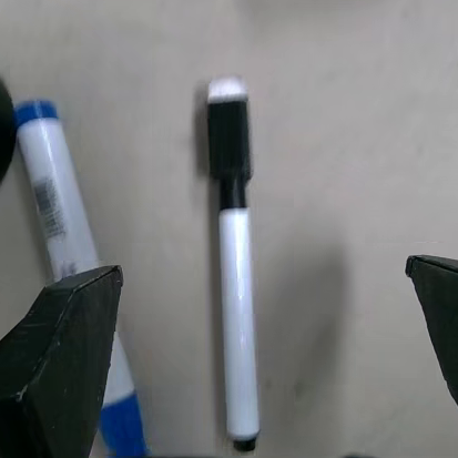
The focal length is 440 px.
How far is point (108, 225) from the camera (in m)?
0.141
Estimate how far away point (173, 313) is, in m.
0.137
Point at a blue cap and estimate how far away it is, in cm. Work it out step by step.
Position in the image: (37, 109)
Edges: (14, 116), (54, 107)
Span in the image = sqrt((54 - 14)^2 + (116 - 107)^2) = 41 px
Real span: about 1.3 cm
Depth = focal length * real span / span in the image = 440 * 1.3 / 41 = 14.0 cm
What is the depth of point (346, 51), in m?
0.138
